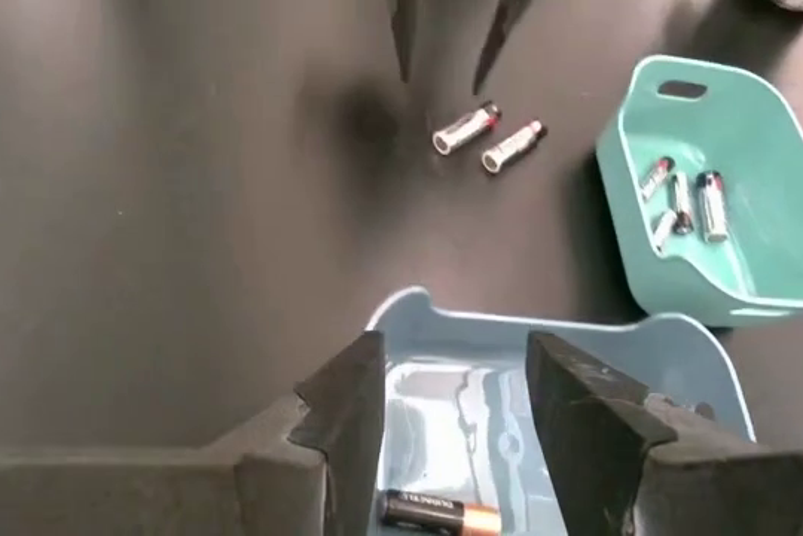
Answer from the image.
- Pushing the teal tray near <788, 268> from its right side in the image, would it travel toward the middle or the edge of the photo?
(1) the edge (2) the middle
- (2) the middle
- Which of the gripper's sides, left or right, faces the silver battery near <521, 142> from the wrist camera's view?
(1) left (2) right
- (2) right
